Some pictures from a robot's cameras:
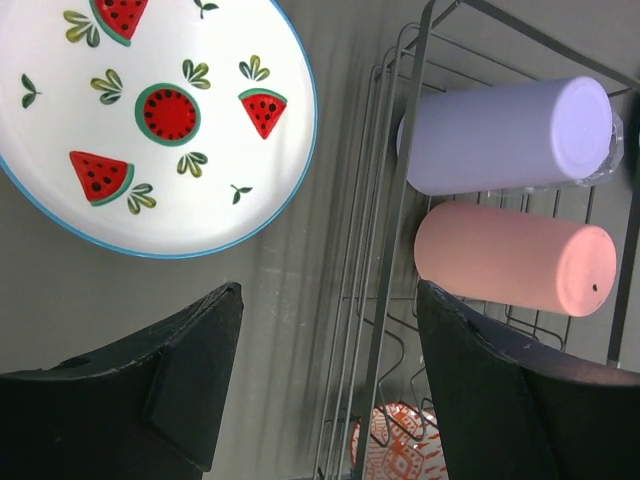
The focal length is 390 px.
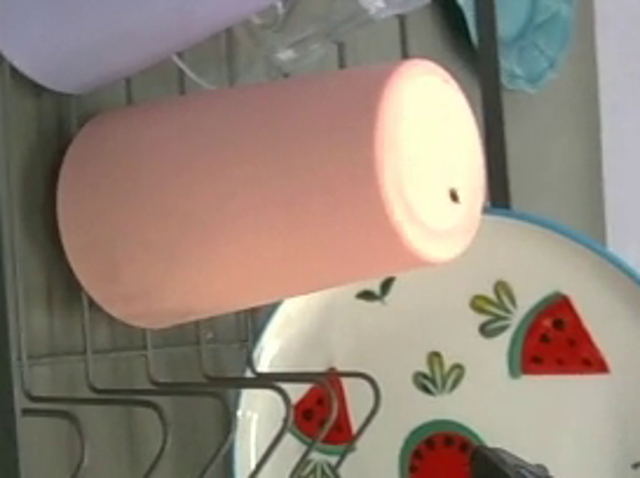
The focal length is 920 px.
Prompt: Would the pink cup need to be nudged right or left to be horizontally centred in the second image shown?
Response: Right

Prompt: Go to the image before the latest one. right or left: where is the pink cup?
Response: Right

